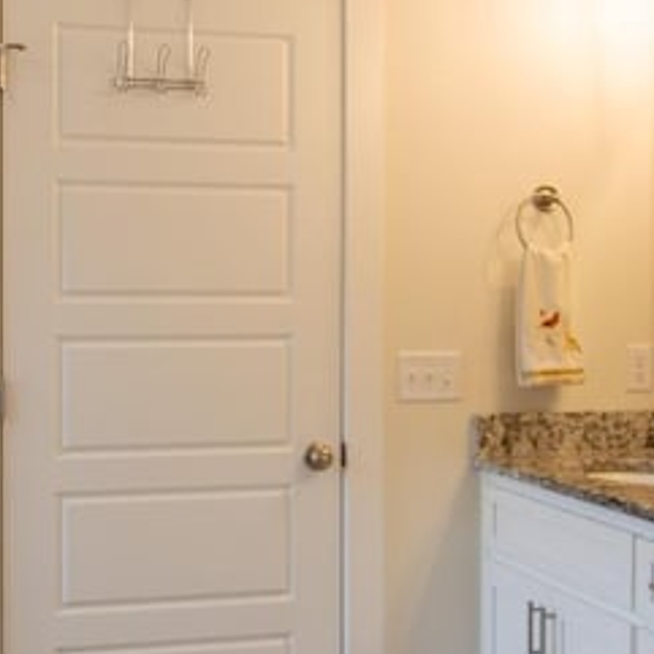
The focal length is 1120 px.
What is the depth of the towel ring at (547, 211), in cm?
291.6
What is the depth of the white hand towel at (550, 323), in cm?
283.8
